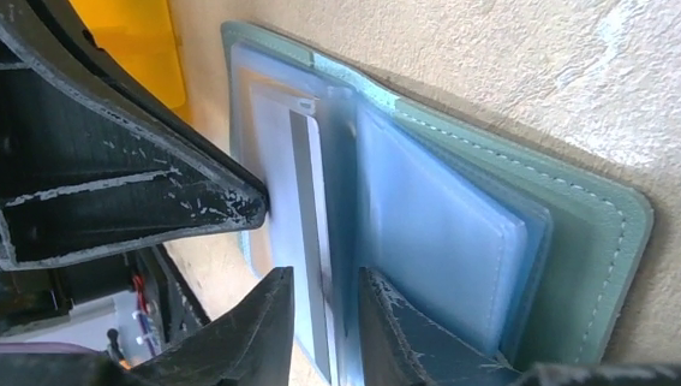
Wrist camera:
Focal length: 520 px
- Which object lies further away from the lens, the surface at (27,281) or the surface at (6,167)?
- The surface at (27,281) sits farther back.
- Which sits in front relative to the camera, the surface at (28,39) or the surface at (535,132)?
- The surface at (535,132) is the nearer one.
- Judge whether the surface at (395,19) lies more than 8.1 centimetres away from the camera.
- Yes
